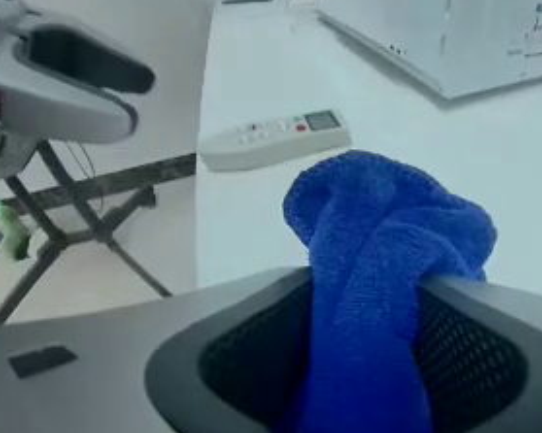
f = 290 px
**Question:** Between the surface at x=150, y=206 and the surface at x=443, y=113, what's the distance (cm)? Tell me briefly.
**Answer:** About 132.0 centimetres, straight-line.

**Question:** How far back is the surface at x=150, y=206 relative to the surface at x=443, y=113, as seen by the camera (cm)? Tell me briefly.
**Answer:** The surface at x=150, y=206 sits 111.0 centimetres further back.

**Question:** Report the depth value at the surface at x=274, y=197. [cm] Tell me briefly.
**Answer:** Roughly 23.1 centimetres from the viewpoint.

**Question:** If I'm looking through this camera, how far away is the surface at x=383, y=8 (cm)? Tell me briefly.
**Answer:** Roughly 27.0 centimetres.

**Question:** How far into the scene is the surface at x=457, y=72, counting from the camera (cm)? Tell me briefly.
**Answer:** The camera is 22.4 centimetres from the surface at x=457, y=72.

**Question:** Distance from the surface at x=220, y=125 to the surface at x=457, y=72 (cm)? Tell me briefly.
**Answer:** Roughly 25.7 centimetres in a straight line.

